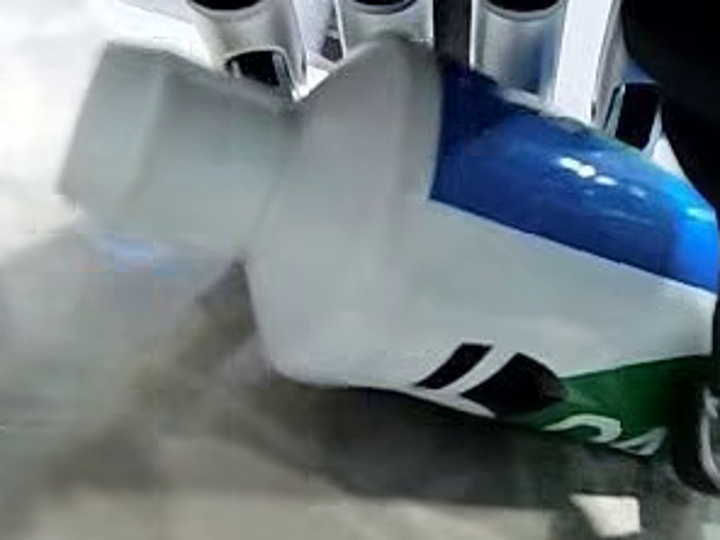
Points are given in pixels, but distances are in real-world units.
Q1. What's the as-the-crow-flies distance from point column 334, row 110 to point column 336, row 422?
A1. About 6.1 centimeters apart.

Q2. Is point column 336, row 422 less than 6.1 centimeters away from where the picture was taken? Return a boolean.
A2. false

Q3. What's the straight distance from point column 52, row 205 over to point column 183, row 329?
A3. Around 5.1 centimeters.

Q4. Give me the depth of point column 183, row 329.
A4. I'd estimate 15.2 centimeters.

